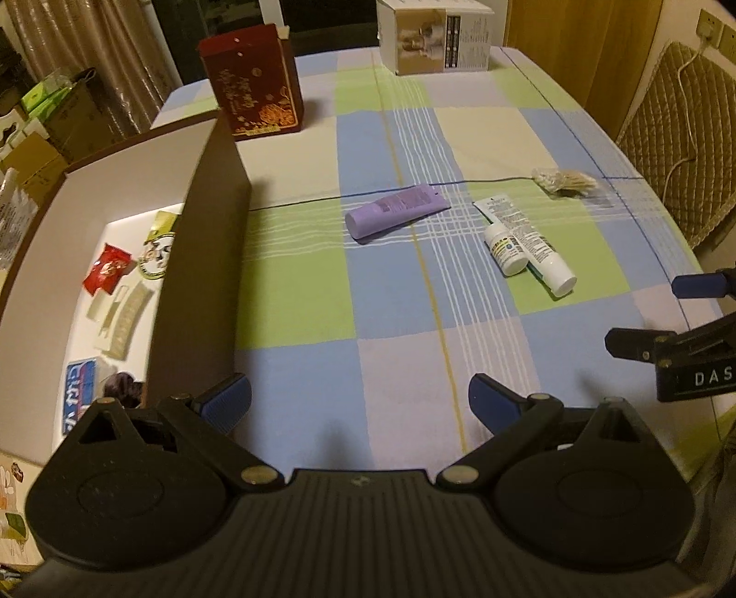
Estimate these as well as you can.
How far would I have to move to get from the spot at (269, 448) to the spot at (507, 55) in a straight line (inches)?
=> 32.7 inches.
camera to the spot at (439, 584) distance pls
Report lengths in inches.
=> 1.4 inches.
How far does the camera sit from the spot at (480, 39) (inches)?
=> 18.4 inches.
